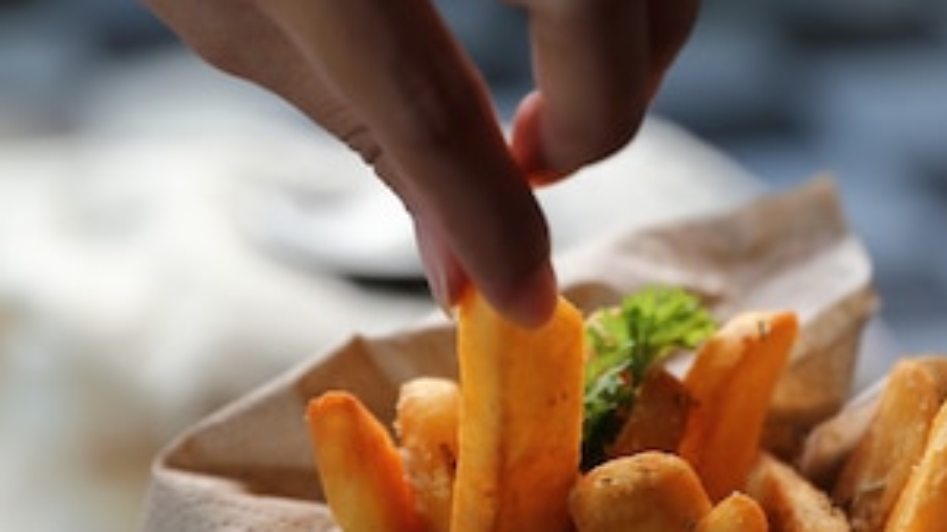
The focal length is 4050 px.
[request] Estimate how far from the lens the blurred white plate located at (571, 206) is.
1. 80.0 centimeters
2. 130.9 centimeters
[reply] 2
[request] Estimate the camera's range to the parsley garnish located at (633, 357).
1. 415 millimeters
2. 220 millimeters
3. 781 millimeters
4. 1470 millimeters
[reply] 3
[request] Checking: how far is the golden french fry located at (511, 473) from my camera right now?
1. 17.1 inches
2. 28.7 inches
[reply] 2
